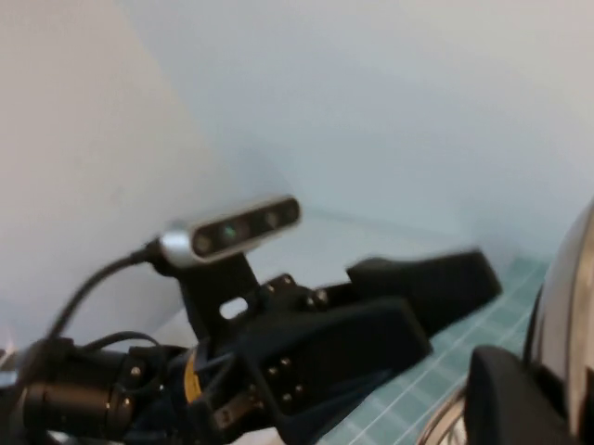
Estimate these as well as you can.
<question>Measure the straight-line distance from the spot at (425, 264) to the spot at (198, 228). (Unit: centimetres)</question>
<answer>11.3 centimetres</answer>
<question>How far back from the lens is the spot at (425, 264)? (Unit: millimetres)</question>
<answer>244 millimetres</answer>
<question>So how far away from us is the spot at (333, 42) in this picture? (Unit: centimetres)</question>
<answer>72.6 centimetres</answer>
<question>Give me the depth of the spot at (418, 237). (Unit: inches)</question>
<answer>35.4 inches</answer>
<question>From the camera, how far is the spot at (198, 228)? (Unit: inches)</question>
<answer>11.1 inches</answer>
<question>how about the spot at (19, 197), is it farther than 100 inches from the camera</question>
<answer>nope</answer>
